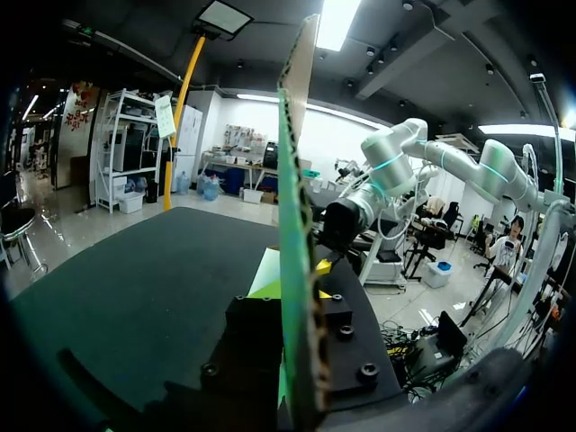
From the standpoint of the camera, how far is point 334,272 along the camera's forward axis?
47.5 cm

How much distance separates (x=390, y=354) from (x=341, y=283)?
0.98 metres

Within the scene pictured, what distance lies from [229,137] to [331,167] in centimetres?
281.8

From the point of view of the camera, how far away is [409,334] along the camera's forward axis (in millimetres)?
999

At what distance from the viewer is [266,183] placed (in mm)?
4443

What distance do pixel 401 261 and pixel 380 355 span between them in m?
1.77

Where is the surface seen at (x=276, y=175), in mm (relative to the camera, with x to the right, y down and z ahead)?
(-299, -819, 4365)

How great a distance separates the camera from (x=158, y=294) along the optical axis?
0.828 ft

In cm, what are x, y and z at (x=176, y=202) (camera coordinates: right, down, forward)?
(-203.7, -14.9, 301.0)

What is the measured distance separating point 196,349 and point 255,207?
362.2 cm

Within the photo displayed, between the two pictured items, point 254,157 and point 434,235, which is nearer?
point 434,235

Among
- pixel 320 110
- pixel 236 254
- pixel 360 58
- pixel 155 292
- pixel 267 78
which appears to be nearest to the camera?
pixel 155 292

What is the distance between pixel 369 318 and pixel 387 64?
133.27 inches

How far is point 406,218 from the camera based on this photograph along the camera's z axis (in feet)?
5.61

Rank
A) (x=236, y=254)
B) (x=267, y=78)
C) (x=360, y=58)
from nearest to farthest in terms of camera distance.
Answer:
(x=236, y=254) → (x=360, y=58) → (x=267, y=78)

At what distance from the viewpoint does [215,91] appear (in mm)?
3911

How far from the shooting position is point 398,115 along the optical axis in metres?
3.93

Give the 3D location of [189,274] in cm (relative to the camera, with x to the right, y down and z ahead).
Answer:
(-20.4, 13.0, 33.4)

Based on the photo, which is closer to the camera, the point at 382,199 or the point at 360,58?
the point at 382,199

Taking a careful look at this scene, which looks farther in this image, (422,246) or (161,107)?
(422,246)

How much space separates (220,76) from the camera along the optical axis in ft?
12.52

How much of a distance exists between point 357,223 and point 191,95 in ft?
17.61

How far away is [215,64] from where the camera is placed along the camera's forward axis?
355.5cm
